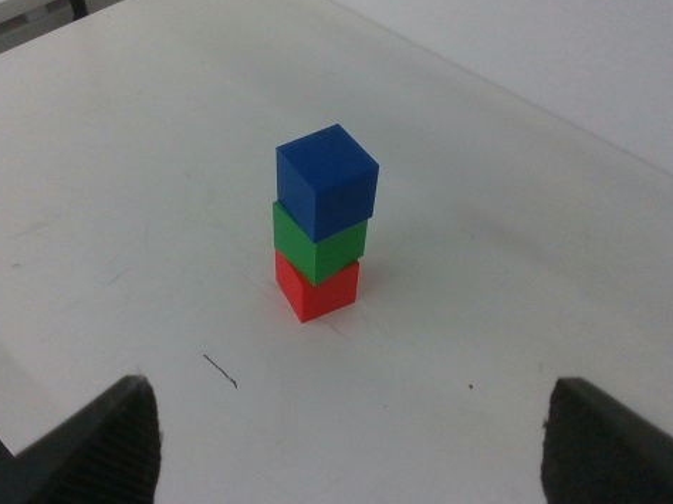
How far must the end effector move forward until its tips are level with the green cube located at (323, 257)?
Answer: 12.6 inches
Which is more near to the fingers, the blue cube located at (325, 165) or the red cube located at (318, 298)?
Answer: The blue cube
